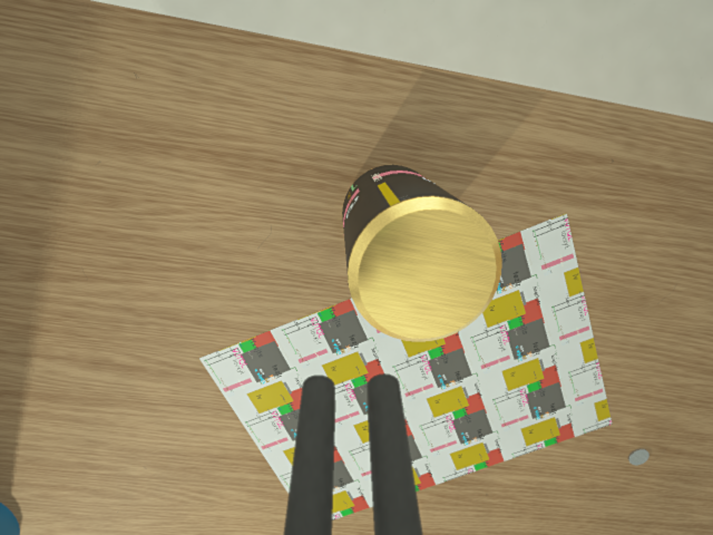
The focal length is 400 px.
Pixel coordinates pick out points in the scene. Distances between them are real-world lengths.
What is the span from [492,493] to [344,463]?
14.9 cm

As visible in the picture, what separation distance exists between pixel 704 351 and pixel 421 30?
879 mm

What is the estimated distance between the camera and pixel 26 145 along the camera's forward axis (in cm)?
25.2

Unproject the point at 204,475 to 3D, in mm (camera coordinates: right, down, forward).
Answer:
(-136, 185, 355)

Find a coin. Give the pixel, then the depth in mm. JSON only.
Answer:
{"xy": [638, 456], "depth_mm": 373}

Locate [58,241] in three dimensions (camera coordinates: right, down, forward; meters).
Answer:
(-0.205, -0.018, 0.274)

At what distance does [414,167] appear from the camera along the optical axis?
0.885 ft

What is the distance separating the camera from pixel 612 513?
0.401 metres

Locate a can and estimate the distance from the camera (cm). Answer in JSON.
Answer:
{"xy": [417, 255], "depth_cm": 16.2}

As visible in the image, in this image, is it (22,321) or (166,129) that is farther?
(22,321)

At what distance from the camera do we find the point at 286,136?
0.258 metres

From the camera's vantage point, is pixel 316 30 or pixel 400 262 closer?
pixel 400 262

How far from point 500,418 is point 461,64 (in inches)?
34.94

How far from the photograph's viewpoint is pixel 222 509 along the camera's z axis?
37.1 cm

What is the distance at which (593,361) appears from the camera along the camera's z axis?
13.15 inches

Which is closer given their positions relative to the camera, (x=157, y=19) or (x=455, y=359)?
(x=157, y=19)

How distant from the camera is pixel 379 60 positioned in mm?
246

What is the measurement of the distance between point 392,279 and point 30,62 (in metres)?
0.253

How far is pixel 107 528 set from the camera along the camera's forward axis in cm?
37.2
